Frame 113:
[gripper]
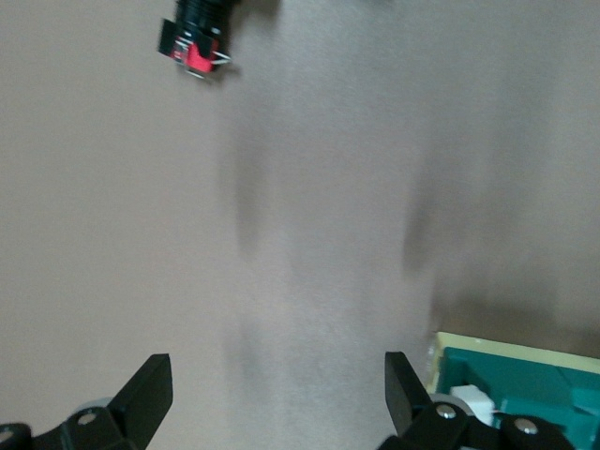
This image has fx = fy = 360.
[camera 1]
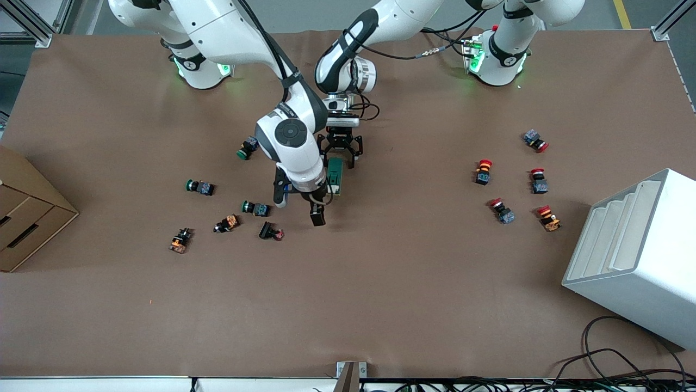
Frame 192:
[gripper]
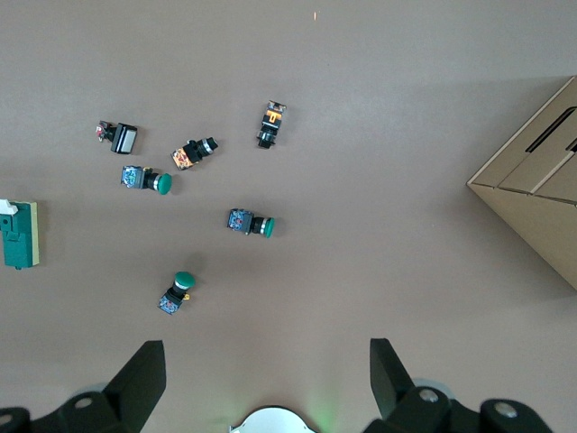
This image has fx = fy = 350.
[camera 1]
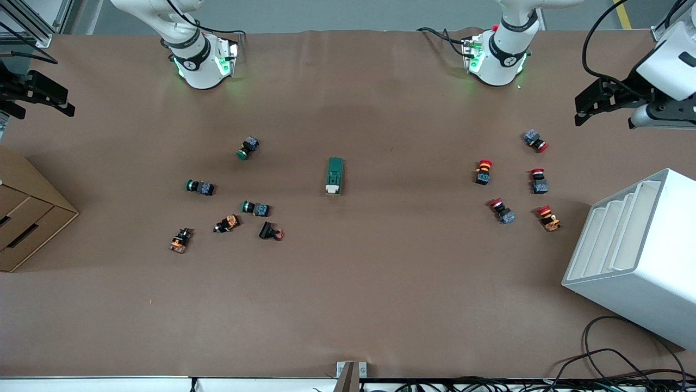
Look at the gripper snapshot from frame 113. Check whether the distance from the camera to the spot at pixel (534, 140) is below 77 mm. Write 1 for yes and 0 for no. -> 0
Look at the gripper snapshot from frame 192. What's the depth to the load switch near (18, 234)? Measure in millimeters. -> 615
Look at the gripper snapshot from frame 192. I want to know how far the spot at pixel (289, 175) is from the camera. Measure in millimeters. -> 621
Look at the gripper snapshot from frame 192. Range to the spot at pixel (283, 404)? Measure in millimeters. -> 710
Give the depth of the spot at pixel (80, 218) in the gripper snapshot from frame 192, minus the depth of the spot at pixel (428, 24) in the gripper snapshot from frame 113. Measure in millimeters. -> 479
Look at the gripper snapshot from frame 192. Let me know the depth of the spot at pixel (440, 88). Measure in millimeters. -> 586
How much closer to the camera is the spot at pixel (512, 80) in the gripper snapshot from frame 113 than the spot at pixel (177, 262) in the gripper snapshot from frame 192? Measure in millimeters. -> 493
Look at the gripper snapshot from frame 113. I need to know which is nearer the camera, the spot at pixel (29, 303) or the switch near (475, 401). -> switch near (475, 401)
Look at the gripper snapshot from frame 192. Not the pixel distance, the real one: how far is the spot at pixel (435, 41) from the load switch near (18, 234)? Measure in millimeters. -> 795
